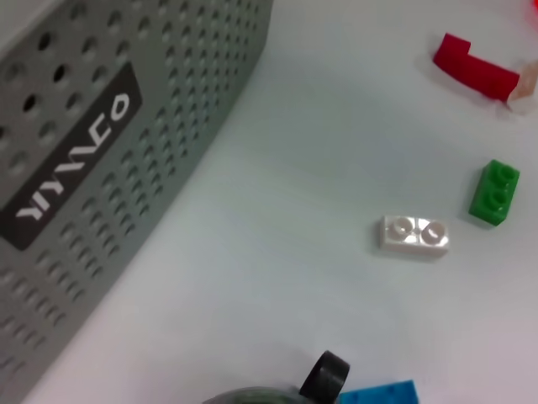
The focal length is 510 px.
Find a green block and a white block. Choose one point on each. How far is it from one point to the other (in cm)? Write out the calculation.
Green block: pixel (490, 206), depth ≈ 25.9 cm
White block: pixel (404, 233), depth ≈ 24.7 cm
Offset in the image plane ≈ 4.7 cm
Depth offset = 25.9 − 24.7 = 1.2 cm
Straight-line distance = √(offset in the image plane² + depth offset²) = √(4.7² + 1.2²) = 4.9 cm
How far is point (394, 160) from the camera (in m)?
0.278
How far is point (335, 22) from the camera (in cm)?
31.9
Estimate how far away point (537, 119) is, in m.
0.299
